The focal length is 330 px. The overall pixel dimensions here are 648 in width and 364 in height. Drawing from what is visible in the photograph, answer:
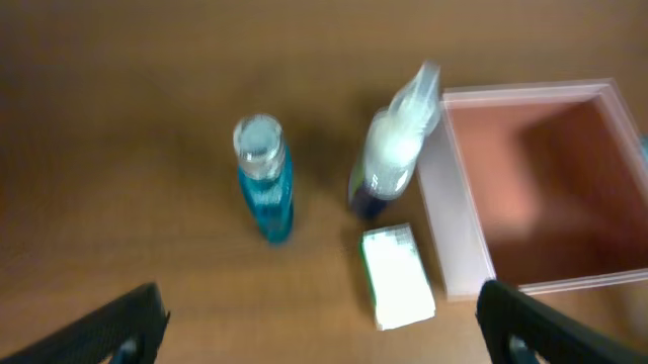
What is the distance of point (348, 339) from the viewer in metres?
0.328

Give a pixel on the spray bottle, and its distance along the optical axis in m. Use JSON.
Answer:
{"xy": [390, 152], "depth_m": 0.259}

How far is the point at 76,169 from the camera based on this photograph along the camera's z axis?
374 mm

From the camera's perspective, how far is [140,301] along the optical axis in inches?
3.27

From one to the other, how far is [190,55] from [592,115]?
19.75 inches

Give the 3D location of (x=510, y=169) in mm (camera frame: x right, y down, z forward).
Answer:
(233, -17, 412)

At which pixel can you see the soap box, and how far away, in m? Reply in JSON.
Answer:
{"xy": [398, 275], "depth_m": 0.326}

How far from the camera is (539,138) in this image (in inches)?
16.81

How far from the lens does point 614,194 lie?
357mm

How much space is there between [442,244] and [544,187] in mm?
167

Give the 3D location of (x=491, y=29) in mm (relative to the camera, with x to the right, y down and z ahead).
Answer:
(258, -239, 507)

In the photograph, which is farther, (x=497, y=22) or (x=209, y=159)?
(x=497, y=22)

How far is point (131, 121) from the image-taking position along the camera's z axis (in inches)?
15.85

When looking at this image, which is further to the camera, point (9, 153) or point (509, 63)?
point (509, 63)

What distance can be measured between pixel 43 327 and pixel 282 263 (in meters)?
0.235

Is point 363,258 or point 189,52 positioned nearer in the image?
point 363,258

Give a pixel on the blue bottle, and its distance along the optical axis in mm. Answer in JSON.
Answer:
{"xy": [265, 182], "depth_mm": 229}

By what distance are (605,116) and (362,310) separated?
33.5cm

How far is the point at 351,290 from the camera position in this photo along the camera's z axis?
34.6 centimetres

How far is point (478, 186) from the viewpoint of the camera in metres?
0.399
